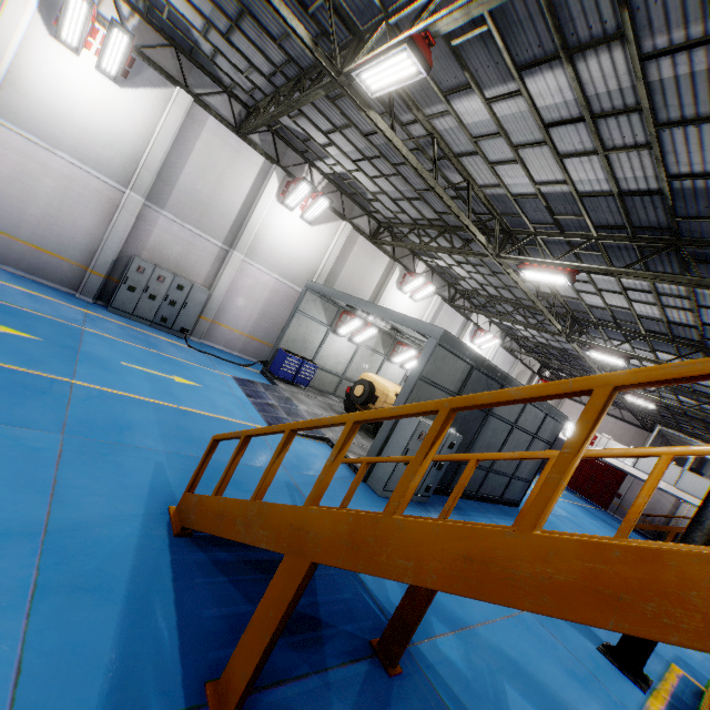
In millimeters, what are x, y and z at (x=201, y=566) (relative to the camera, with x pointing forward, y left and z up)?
(4230, 1831, -2518)

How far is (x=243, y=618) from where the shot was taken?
152 inches

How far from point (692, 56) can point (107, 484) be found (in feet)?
33.6

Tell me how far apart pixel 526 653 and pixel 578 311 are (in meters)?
14.7

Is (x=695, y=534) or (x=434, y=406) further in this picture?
(x=695, y=534)

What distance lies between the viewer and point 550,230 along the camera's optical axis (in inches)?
444

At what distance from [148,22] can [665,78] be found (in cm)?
1418

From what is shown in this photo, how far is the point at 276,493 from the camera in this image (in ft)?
21.9

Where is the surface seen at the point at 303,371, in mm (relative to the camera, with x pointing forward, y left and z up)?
(15320, 2226, -694)

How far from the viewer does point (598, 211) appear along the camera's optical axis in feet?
30.7

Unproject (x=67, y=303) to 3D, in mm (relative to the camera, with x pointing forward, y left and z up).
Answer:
(11180, 9066, 1625)

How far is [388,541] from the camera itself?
92.4 inches

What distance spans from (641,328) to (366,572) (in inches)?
679

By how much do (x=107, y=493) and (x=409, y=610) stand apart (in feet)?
13.4

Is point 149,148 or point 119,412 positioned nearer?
point 119,412

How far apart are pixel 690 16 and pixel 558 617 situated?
24.5ft

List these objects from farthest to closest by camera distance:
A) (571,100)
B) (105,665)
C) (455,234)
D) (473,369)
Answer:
(455,234), (473,369), (571,100), (105,665)

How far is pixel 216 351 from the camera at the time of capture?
1523cm

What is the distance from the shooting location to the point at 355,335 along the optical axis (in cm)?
1684

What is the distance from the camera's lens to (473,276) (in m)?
19.3

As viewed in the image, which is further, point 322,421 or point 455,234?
point 455,234

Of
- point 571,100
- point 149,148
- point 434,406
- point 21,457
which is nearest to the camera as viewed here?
point 434,406

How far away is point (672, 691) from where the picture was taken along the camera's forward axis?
7.02 meters
